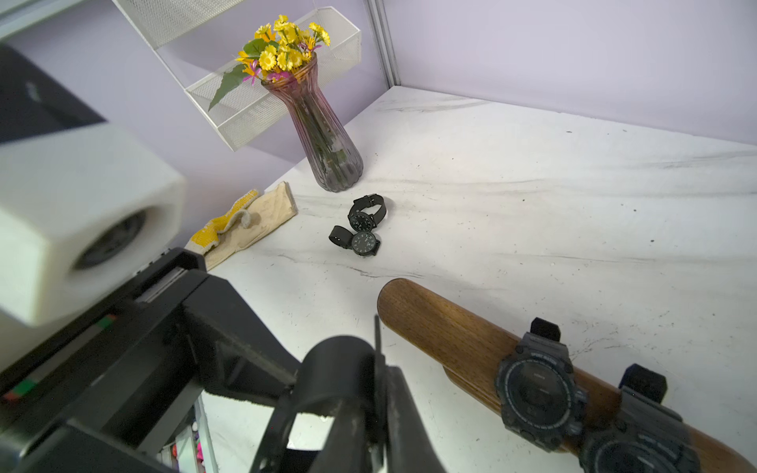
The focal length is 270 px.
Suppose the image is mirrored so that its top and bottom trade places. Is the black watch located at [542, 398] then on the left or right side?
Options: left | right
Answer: right
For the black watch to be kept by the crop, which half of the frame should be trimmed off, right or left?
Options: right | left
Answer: left
